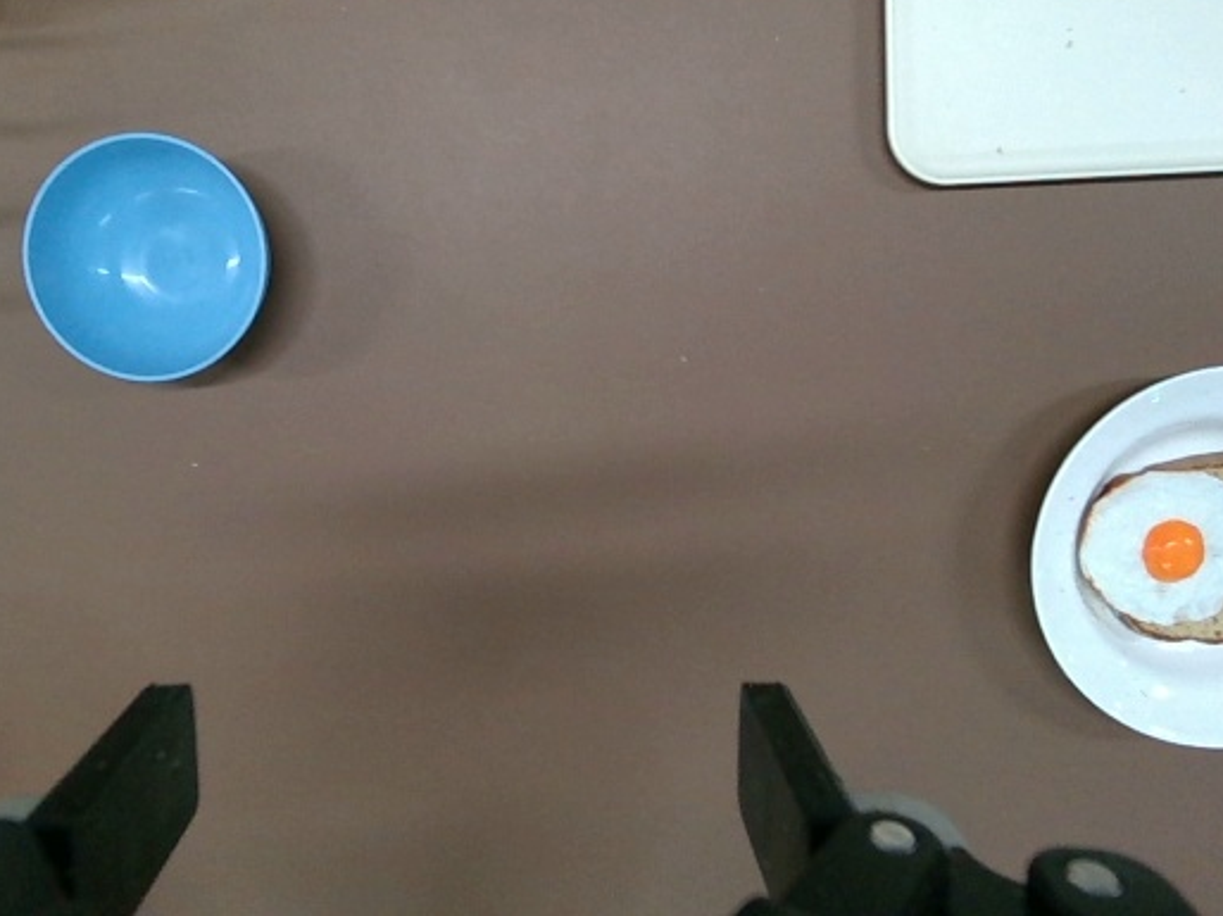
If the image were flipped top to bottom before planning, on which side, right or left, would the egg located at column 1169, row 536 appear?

right

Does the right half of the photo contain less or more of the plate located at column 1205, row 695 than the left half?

more

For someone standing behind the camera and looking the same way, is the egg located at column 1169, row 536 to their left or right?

right

